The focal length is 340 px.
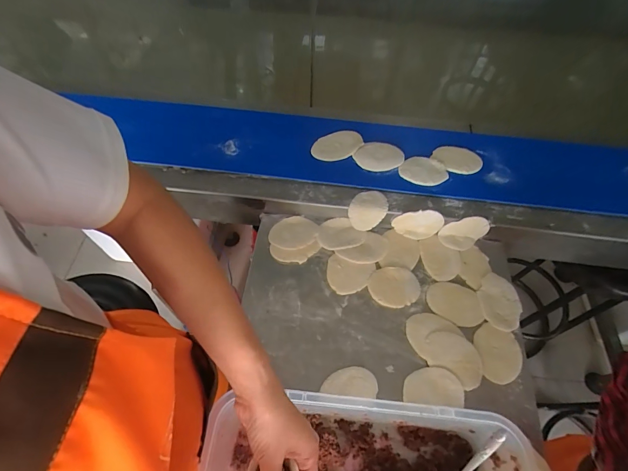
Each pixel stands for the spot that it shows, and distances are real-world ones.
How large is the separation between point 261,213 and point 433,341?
1.308 ft

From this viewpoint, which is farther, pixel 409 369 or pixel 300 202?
pixel 300 202

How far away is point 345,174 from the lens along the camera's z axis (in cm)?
67.7

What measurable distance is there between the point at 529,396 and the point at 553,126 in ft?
5.697

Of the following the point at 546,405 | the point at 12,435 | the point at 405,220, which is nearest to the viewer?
the point at 12,435

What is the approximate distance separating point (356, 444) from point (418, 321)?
21.8 cm

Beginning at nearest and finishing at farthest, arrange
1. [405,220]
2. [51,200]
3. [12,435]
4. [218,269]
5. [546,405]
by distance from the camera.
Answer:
[12,435], [51,200], [218,269], [405,220], [546,405]

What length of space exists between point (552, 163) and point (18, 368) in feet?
2.747

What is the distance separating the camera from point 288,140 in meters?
0.717

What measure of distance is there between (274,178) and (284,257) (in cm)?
16.2

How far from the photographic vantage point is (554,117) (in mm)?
1744

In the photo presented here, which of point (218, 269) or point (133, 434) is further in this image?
point (218, 269)

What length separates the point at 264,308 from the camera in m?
0.601

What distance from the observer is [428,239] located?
0.667 meters

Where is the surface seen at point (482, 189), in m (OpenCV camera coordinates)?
(0.333, -0.091, 0.669)

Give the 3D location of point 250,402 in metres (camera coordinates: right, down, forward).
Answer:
(-0.058, 0.154, 0.312)

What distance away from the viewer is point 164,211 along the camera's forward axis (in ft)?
1.030

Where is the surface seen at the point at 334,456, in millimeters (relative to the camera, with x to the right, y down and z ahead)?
(29, 304, 468)

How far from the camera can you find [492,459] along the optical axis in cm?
43.7

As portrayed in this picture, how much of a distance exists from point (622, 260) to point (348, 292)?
53.3cm

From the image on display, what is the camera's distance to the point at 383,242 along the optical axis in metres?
0.655

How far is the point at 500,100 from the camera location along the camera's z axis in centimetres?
176.8
